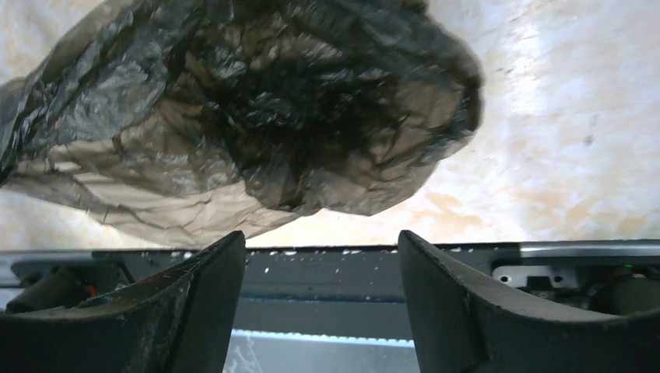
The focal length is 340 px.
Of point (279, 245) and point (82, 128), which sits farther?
point (279, 245)

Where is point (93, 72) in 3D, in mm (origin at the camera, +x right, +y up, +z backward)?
(-145, 71, -204)

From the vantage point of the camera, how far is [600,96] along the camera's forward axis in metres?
0.215

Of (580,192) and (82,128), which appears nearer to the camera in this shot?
(82,128)

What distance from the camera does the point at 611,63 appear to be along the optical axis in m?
0.206

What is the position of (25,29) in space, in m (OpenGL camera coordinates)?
(-0.265, 0.139, -0.289)

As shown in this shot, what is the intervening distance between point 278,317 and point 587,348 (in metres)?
0.374

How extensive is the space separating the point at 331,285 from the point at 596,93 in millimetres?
270

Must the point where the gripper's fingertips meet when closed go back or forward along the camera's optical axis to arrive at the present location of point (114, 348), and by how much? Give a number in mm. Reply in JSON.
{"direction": "back", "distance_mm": 92}

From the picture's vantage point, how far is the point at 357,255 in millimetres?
321

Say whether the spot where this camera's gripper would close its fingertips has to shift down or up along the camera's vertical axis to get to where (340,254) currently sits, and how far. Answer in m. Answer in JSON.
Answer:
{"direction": "down", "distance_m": 0.043}

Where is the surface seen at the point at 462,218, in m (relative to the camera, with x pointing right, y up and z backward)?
(0.110, -0.025, -0.280)

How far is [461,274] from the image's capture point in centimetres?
9.3

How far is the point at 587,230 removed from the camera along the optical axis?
260 mm

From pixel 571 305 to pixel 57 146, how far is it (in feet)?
1.335

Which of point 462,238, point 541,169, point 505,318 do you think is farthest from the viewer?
point 462,238

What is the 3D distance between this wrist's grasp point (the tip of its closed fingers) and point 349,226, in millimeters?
163

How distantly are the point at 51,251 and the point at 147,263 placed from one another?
15.5 cm

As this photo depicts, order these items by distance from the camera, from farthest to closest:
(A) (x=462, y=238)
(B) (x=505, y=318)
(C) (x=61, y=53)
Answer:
(A) (x=462, y=238), (C) (x=61, y=53), (B) (x=505, y=318)

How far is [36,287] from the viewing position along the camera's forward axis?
1.324 feet

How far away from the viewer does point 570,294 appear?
279 mm

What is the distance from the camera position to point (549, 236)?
26.9cm

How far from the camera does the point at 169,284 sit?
0.276ft

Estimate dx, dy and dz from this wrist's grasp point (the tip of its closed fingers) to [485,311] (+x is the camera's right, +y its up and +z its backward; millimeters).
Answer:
(36, -5, 80)

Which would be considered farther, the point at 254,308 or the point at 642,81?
the point at 254,308

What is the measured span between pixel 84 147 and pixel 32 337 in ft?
0.739

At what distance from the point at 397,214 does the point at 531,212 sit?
0.105 meters
